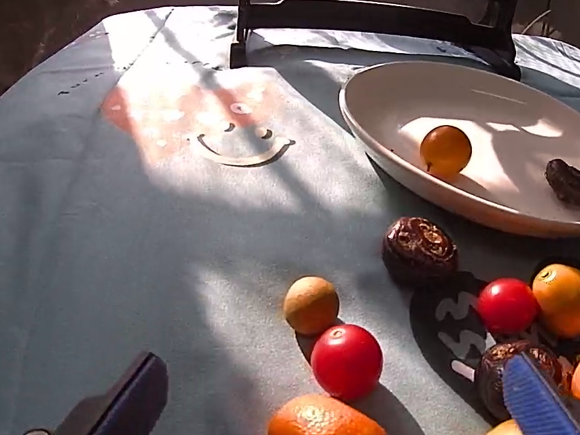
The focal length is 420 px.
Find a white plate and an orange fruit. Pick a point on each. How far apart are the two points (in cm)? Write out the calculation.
White plate: at (491, 213), depth ≈ 22.2 cm
Orange fruit: at (445, 149), depth ≈ 26.7 cm
Difference in the image plane ≈ 4.6 cm
Depth difference = 26.7 - 22.2 = 4.5 cm
Straight-line distance = √(difference in the image plane² + depth difference²) = √(4.6² + 4.5²) = 6.4 cm
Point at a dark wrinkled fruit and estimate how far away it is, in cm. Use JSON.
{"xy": [569, 182], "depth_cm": 27.0}
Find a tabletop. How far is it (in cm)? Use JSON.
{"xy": [117, 240], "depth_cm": 21.3}
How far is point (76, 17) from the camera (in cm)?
84.1
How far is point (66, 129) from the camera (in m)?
0.28
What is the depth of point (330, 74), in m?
0.40
